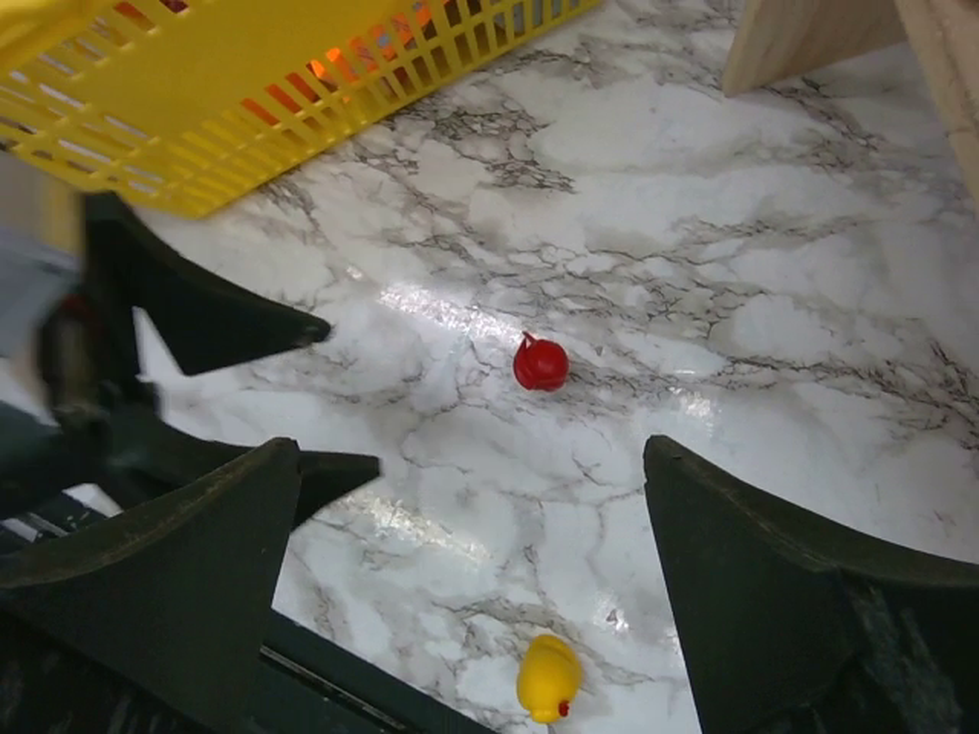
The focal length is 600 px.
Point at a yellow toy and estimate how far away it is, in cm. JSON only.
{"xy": [548, 679], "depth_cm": 36.9}
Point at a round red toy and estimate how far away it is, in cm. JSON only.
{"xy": [542, 366], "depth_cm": 38.7}
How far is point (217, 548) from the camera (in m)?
0.105
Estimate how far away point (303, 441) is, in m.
0.463
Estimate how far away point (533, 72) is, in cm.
45.6
